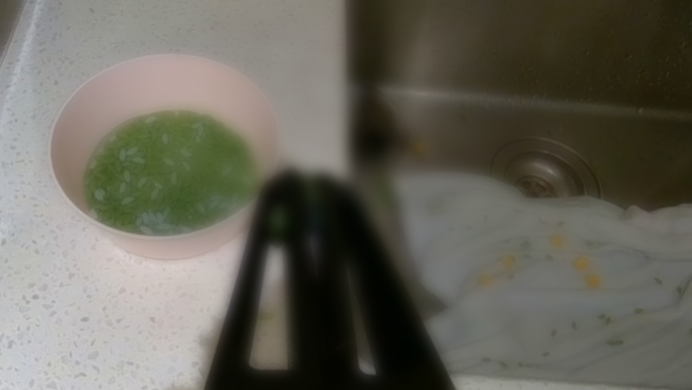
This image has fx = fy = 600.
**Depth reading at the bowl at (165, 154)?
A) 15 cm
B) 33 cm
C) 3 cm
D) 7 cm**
B

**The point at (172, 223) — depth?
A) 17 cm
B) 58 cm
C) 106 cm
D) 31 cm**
D

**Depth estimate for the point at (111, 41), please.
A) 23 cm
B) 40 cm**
B

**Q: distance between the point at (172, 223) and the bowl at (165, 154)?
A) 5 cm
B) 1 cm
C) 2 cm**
A

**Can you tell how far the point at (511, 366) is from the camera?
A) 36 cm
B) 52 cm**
B

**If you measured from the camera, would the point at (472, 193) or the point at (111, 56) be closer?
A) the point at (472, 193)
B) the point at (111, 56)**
B

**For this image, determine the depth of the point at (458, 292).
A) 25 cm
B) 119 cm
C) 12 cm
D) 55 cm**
D

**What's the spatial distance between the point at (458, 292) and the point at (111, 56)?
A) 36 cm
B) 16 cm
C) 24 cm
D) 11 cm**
A

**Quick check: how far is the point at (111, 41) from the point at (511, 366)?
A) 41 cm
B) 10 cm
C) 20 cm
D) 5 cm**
A

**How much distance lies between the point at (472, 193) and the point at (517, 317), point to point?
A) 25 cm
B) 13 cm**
B

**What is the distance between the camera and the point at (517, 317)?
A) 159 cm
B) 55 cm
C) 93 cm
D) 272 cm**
B

